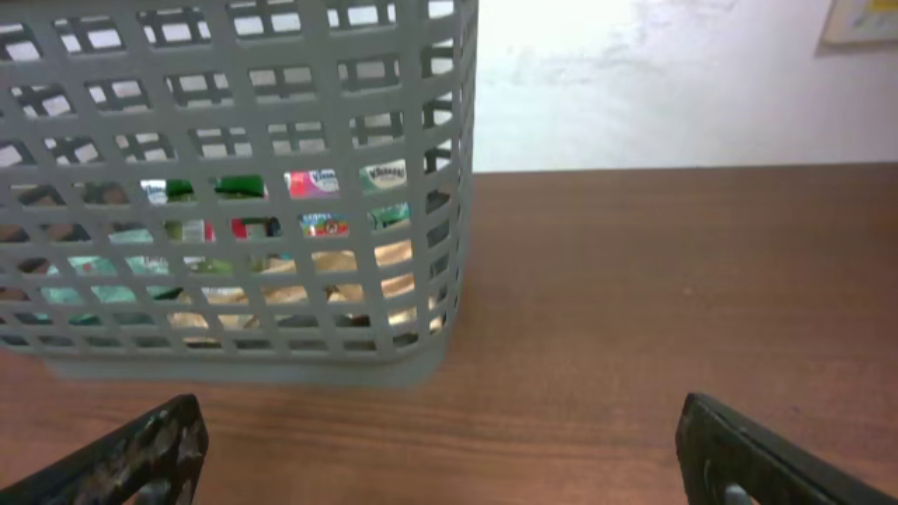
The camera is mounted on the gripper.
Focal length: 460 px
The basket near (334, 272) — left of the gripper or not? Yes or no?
yes
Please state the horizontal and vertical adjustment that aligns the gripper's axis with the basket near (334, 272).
6.0 cm to the left, then 4.0 cm down
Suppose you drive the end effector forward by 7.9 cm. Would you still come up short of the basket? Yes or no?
yes
